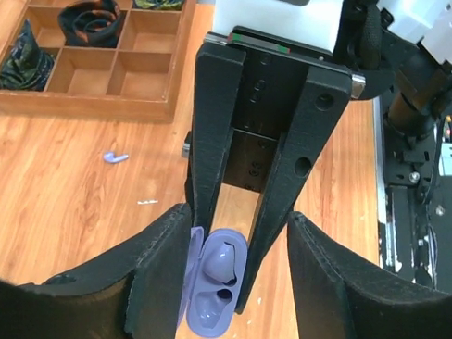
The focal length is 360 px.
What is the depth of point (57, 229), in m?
0.457
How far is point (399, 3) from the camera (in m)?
0.245
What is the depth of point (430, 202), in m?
0.453
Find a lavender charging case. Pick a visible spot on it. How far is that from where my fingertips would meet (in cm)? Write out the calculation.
Where the fingertips would meet: at (235, 215), depth ≈ 14.9 cm
Lavender charging case: at (216, 273), depth ≈ 15.7 cm
Ahead = object depth - fingertip depth = 15.7 - 14.9 = 0.8 cm
Right of the fingertips ≈ -0.8 cm
Down from the fingertips ≈ 2.7 cm
Straight-line distance = √(ahead² + right² + down²) = √(0.8² + (-0.8)² + 2.7²) = 2.9 cm
